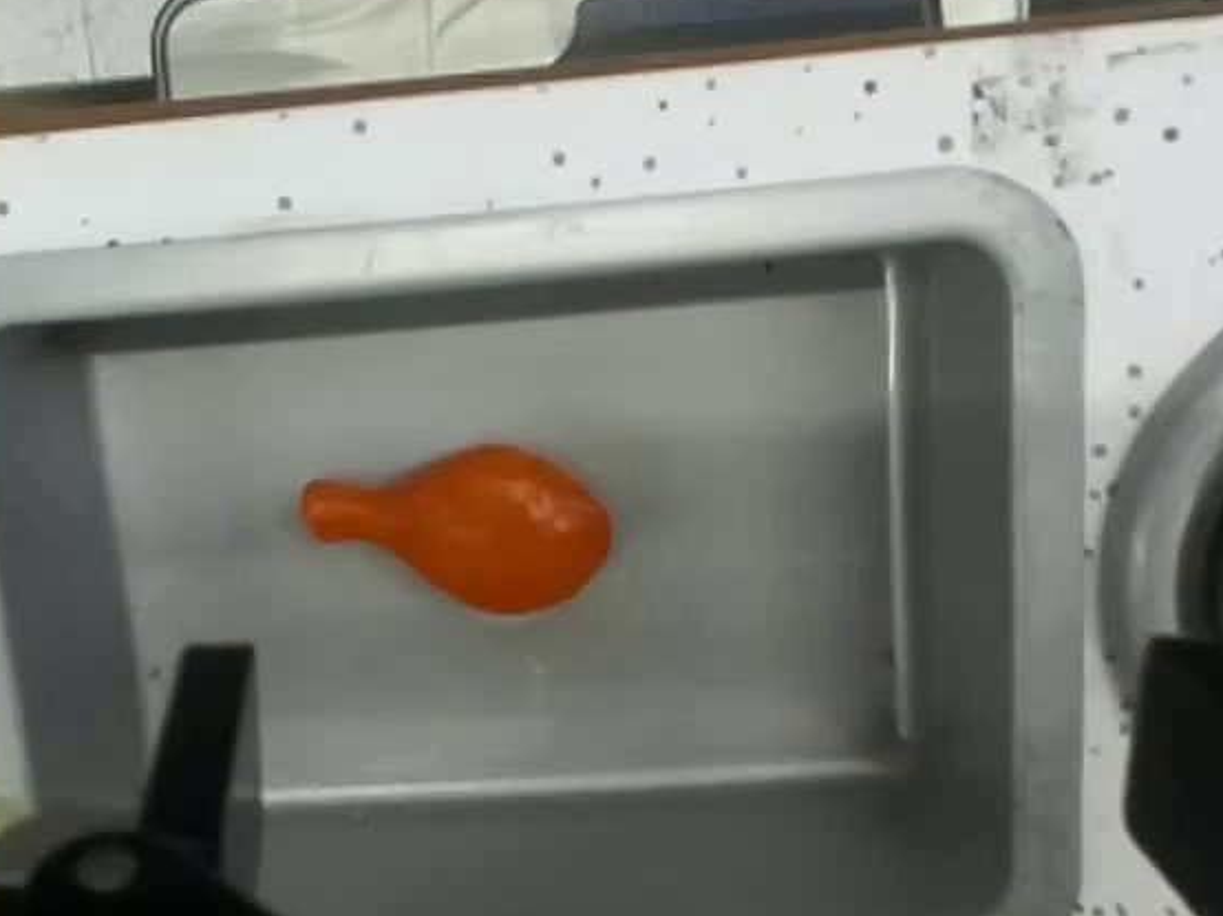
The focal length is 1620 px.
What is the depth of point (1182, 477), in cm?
32.4
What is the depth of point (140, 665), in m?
0.446
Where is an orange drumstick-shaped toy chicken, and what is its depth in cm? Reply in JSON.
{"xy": [493, 522], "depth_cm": 39.2}
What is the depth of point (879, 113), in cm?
32.1
